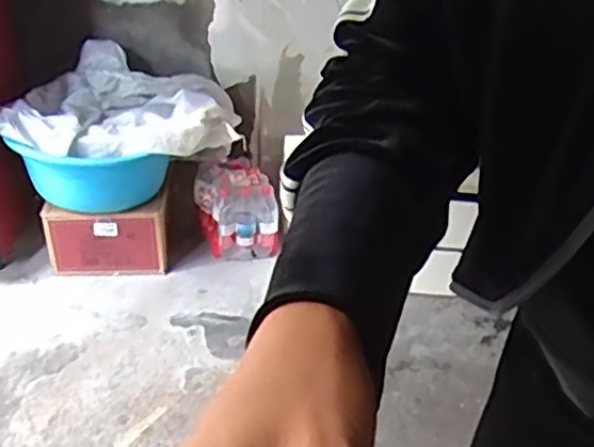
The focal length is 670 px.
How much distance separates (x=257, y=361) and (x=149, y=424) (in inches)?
49.01

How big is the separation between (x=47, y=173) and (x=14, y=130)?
0.149 meters

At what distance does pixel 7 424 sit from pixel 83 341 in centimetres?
25.2

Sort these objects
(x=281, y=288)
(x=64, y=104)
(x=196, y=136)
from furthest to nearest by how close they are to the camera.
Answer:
(x=64, y=104)
(x=196, y=136)
(x=281, y=288)

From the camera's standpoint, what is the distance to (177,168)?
5.812ft

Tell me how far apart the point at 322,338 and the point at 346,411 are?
0.027 meters

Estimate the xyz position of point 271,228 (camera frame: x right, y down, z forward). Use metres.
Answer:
(-0.068, 0.014, 1.789)

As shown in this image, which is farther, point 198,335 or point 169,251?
point 169,251

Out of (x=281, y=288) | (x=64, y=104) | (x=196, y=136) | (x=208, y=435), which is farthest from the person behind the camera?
(x=64, y=104)

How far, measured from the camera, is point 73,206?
5.480ft

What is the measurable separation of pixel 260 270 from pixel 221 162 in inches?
12.09

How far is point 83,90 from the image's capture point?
1.661m

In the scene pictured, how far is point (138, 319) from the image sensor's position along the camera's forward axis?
164.9cm

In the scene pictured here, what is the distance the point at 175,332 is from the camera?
1.597m

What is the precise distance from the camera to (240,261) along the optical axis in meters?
1.790

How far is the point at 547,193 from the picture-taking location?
0.969ft

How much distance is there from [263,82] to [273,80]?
0.028m

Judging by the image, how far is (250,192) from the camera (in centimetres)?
173.5

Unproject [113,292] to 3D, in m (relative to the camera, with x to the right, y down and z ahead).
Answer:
(-0.469, 0.177, 1.727)

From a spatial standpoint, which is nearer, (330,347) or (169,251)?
(330,347)

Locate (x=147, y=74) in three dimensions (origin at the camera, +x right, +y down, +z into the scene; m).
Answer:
(-0.363, -0.363, 1.637)

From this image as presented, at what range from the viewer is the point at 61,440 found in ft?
4.438

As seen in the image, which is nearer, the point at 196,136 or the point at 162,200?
the point at 196,136
